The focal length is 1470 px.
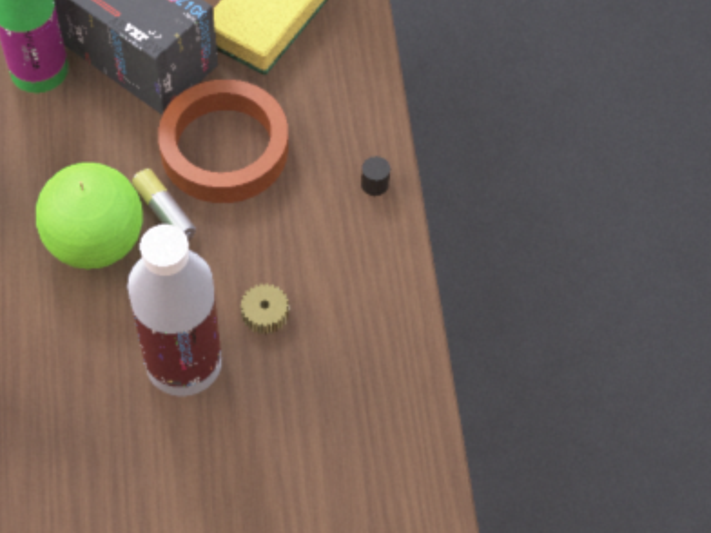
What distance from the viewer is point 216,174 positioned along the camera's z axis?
112.9 cm

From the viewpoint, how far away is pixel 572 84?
2153mm

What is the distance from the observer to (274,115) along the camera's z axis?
1.158 metres

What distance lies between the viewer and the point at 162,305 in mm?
953

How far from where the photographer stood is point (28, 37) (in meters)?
1.130

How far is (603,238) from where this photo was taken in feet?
6.654

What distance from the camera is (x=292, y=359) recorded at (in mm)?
1080
